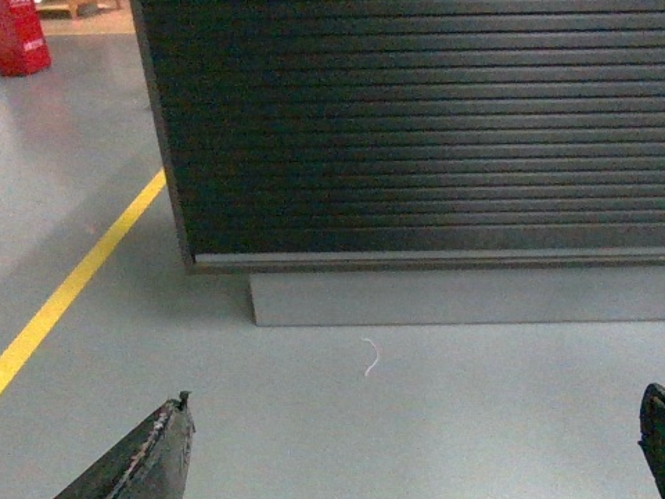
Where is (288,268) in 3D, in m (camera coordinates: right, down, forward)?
(-0.073, 0.032, 0.961)

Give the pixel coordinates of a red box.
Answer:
(10, 24)

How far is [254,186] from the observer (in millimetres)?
915

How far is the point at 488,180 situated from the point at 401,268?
202 millimetres

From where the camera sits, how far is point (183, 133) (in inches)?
34.42

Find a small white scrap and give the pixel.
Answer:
[377, 355]

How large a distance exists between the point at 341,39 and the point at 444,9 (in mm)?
147

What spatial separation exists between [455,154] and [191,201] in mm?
427

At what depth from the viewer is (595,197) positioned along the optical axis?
0.881 meters

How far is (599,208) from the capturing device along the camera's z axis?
889mm

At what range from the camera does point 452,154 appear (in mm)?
865

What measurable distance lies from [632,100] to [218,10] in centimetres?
61.2

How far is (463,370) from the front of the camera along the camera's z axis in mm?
920

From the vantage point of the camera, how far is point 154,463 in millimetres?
85

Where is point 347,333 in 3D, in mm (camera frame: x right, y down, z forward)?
(28, 154, 1025)

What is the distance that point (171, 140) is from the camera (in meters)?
0.876
